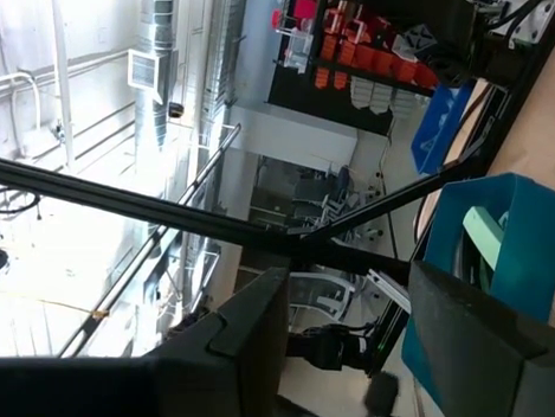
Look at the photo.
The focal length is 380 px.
Operator: Camera distance of pixel (217, 263)? (Unit: m) Return JSON.
Robot: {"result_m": 4.62}
Operator: Tell me the distance from the viewpoint to pixel (105, 84). (Unit: m) Return JSON.
Robot: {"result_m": 3.55}
Operator: So how far away from us is pixel (283, 79) in this picture? (Unit: m) Return JSON.
Robot: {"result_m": 3.77}
Operator: Is pixel (120, 94) nearer the camera than pixel (1, 310), or is it the reverse? Return JSON.
Robot: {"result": "pixel (1, 310)"}
